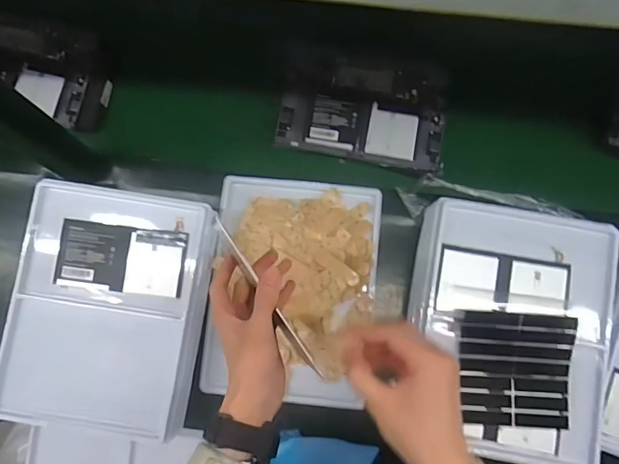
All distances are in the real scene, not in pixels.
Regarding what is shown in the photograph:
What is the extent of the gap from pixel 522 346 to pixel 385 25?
0.518m

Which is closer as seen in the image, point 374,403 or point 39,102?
point 374,403

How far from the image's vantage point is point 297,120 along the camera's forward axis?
704 mm

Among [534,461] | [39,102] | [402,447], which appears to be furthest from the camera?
[39,102]

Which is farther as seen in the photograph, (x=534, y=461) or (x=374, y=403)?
(x=534, y=461)

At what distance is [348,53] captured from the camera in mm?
726

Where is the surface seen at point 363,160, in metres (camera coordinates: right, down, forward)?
(0.084, -0.111, 0.702)

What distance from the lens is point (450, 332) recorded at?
61.9 centimetres

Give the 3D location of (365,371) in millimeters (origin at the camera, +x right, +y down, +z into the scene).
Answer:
(46, 118, 376)

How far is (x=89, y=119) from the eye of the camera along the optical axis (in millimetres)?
708

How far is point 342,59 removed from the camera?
72.6cm

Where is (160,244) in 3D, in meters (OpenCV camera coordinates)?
(-0.206, 0.018, 0.611)

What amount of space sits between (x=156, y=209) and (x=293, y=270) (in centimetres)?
21.3

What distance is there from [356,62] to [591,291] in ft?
1.579

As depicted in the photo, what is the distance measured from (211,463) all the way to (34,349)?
393mm

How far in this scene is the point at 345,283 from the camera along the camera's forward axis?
25.62 inches

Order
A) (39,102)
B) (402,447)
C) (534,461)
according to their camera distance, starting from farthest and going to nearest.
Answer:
(39,102), (534,461), (402,447)

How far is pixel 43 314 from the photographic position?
0.615 meters

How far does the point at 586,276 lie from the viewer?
621 mm

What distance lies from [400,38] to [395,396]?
571mm

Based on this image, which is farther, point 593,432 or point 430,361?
point 593,432

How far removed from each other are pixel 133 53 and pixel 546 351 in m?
0.756

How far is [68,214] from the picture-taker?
2.013 feet
